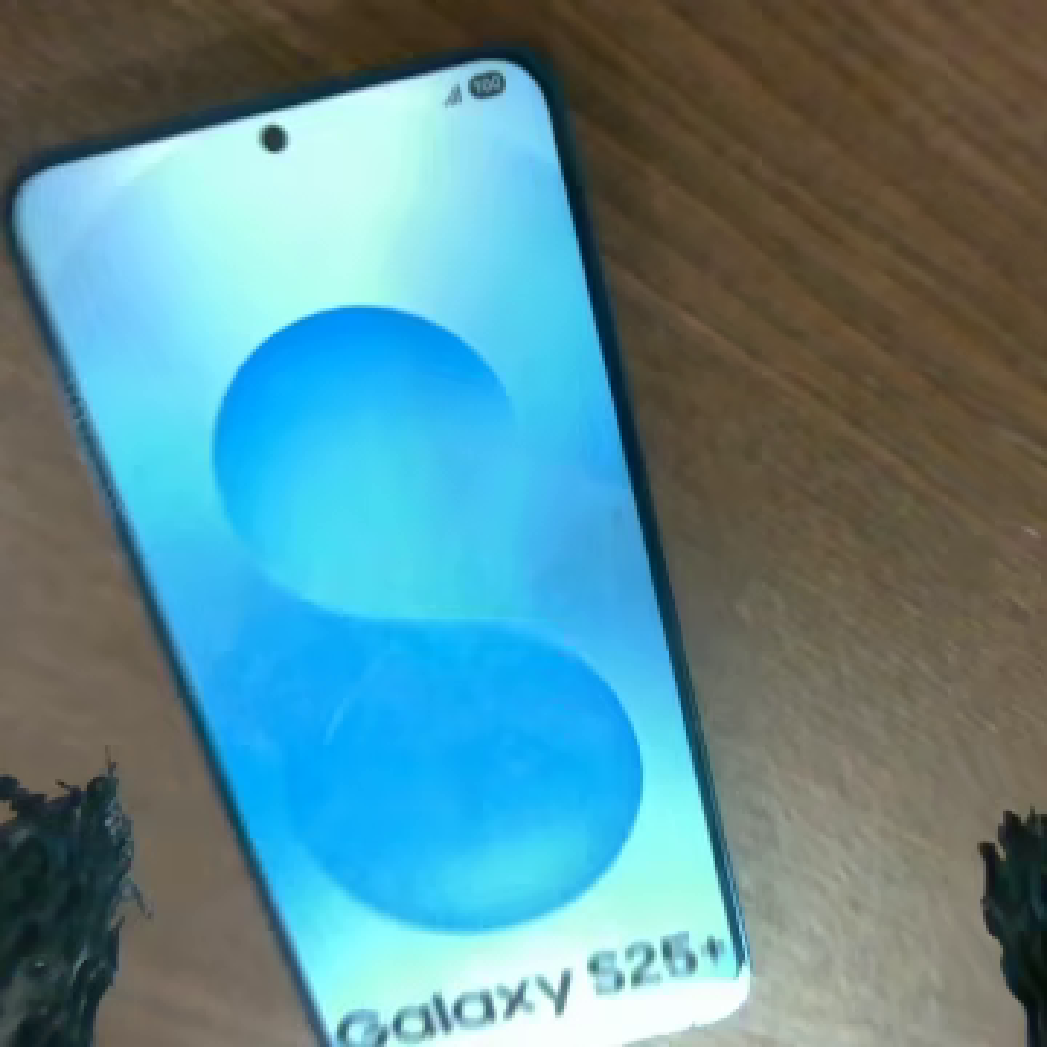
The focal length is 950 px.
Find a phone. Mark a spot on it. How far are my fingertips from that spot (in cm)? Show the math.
Where the fingertips would meet: at (568, 859), depth ≈ 9.5 cm
Phone: at (315, 266), depth ≈ 13.5 cm
Forward = object depth − fingertip depth = 13.5 − 9.5 = 4.0 cm
Right of the fingertips ≈ -3.7 cm
Down from the fingertips ≈ -7.1 cm
Distance = √(forward² + right² + down²) = √(4.0² + (-3.7)² + (-7.1)²) = 8.9 cm
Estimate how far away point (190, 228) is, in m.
0.133
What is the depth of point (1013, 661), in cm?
17.2
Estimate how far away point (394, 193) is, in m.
0.134
